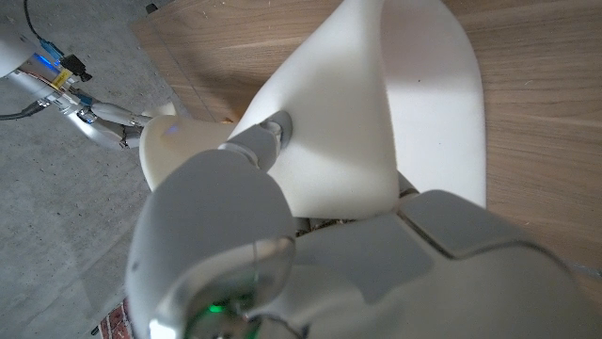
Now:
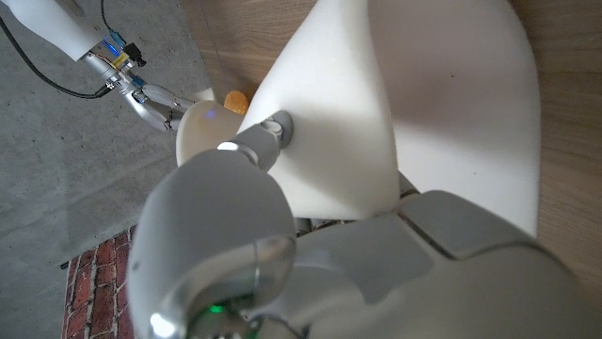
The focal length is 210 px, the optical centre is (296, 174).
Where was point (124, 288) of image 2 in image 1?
hidden
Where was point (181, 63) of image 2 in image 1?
[155, 103]
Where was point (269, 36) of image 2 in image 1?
[254, 75]
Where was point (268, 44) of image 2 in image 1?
[254, 81]
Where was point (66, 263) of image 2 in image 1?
[95, 328]
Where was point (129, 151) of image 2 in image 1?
[127, 203]
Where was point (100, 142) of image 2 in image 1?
[96, 205]
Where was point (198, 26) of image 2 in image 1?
[166, 65]
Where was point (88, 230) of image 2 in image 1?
[107, 290]
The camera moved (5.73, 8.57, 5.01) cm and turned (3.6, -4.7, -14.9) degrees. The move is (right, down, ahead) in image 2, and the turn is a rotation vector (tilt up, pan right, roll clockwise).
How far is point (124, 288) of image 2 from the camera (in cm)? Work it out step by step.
In image 1: hidden, so can't triangulate
Depth by eye: about 74.8 cm
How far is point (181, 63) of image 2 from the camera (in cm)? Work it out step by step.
In image 1: (155, 103)
Lens distortion: small, but non-square pixels can throw off triangulation
Depth by eye: about 90.5 cm
